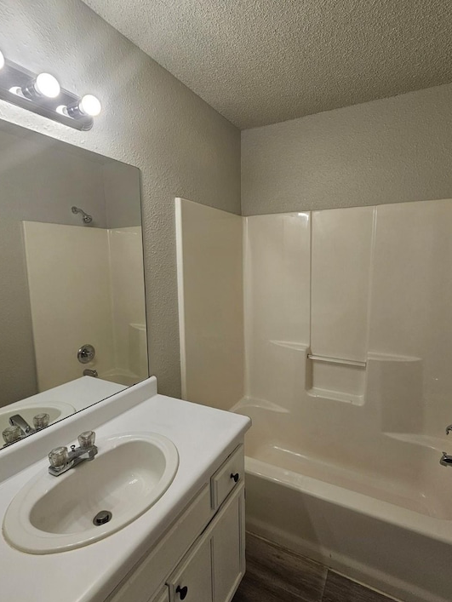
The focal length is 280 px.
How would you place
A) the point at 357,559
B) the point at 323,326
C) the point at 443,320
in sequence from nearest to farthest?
the point at 357,559, the point at 443,320, the point at 323,326

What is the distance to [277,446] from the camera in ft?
6.76

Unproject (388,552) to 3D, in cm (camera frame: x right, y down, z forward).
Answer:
(71, 109, 120)

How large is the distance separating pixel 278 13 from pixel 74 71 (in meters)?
0.82

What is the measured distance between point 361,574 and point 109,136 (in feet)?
7.36

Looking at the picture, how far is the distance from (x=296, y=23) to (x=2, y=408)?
1778mm

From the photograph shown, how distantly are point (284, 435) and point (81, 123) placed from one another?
2157 mm

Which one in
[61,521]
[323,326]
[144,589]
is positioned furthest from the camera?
[323,326]

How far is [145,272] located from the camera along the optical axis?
1.38 m

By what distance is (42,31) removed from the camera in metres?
0.94

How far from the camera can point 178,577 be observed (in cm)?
82

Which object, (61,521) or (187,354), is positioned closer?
(61,521)

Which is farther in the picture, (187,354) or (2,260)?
(187,354)

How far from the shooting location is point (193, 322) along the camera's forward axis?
1.64 m

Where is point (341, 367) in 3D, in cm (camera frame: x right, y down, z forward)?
(80, 46, 188)

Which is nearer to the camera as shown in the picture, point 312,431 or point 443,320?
point 443,320

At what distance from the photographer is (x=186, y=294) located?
1577 mm

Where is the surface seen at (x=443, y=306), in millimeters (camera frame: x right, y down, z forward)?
(1272, 29, 1554)

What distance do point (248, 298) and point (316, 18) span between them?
1583 millimetres

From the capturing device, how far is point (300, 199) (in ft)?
6.30

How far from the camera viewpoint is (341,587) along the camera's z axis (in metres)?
1.28

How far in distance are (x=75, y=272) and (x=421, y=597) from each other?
1966mm

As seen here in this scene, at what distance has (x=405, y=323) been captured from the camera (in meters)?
1.65
